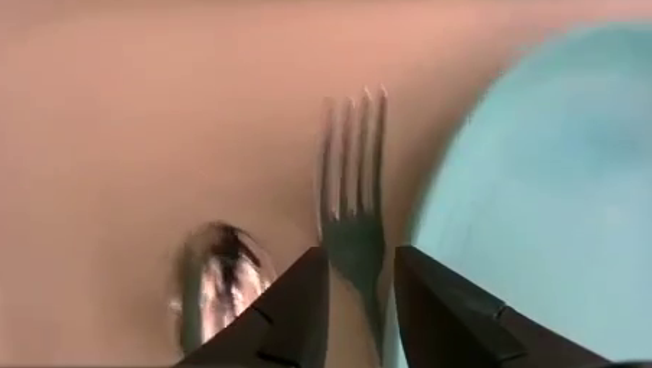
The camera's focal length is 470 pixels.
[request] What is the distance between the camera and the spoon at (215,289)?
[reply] Approximately 13 cm.
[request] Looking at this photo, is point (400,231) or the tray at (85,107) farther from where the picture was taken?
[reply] My answer is point (400,231).
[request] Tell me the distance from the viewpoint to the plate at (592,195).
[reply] Roughly 21 cm from the viewpoint.
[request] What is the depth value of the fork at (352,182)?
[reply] The fork at (352,182) sits about 16 cm away.
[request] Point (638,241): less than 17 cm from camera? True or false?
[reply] false
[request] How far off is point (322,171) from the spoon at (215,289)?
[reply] 5 cm
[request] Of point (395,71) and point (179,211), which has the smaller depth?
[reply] Point (179,211), by the look of it.
